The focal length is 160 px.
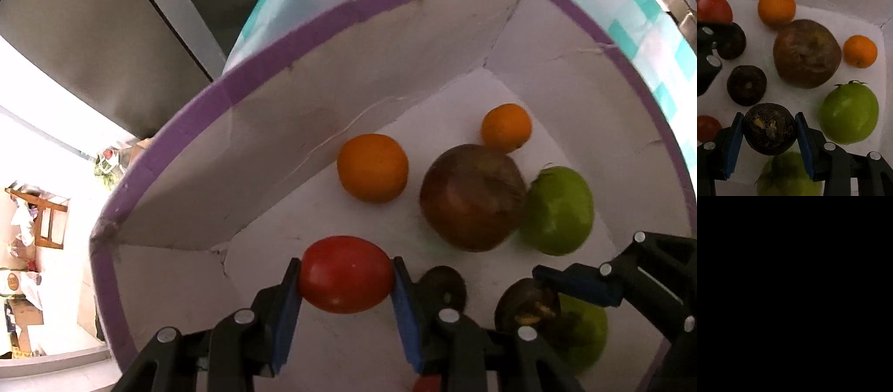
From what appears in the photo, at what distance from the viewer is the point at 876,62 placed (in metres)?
0.20

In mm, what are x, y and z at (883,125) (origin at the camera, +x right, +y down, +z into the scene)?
(125, 40, 189)

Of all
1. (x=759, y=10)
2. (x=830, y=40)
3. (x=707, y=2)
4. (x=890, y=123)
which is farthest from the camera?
(x=890, y=123)

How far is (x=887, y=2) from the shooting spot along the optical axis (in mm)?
146

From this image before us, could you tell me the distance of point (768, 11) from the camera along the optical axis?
0.15m

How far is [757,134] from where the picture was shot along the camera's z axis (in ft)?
0.34

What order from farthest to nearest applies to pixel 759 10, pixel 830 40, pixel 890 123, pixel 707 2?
pixel 890 123
pixel 759 10
pixel 830 40
pixel 707 2

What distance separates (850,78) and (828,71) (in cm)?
6.8

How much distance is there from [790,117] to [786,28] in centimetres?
8.3

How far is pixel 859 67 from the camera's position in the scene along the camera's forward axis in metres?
0.18

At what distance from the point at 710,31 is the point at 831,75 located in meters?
0.11

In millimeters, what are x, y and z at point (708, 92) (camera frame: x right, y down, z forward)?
(-104, -5, 168)

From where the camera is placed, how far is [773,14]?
0.15 m

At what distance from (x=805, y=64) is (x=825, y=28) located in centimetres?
4.4

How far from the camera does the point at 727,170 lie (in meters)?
0.07

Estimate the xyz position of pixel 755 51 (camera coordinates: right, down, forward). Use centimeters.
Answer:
(-4.8, -5.6, 17.8)

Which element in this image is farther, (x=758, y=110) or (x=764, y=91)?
(x=764, y=91)

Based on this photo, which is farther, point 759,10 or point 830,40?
point 759,10

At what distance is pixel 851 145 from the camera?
7.33 inches

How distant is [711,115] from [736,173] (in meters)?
0.08

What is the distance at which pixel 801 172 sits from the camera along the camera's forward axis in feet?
0.41

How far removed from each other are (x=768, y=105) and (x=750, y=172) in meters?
0.11

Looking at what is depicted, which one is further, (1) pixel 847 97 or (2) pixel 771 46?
(2) pixel 771 46
